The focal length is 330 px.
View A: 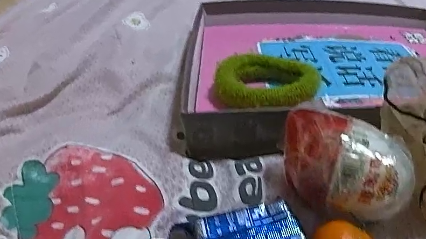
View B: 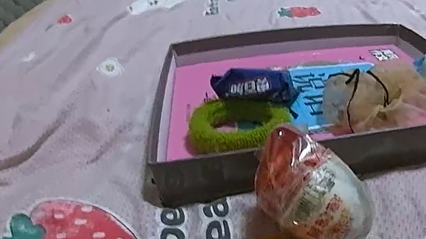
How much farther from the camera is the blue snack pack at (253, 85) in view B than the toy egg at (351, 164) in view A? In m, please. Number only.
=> 0.104
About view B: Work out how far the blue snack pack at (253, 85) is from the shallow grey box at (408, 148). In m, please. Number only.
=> 0.129
